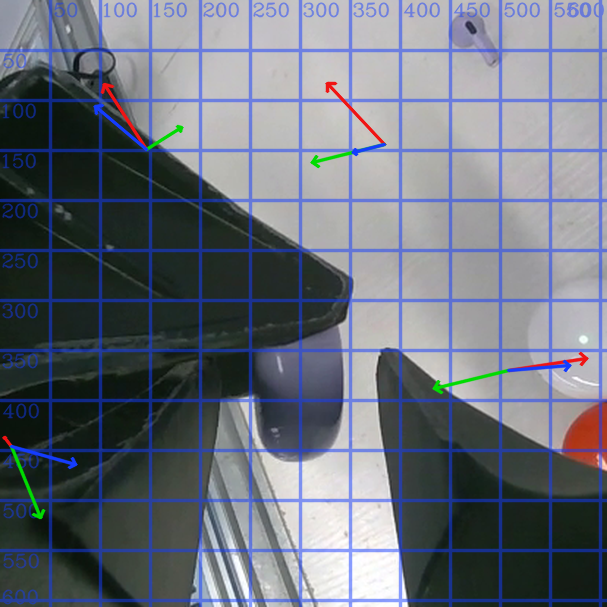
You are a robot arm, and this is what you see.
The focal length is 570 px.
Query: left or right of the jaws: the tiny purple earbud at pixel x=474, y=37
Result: Right.
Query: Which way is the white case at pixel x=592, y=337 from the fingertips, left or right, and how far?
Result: That's 114 mm right.
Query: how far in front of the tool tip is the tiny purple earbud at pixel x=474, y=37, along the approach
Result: 188 mm along the approach axis.
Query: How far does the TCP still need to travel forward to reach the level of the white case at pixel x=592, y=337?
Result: The white case at pixel x=592, y=337: 45 mm.
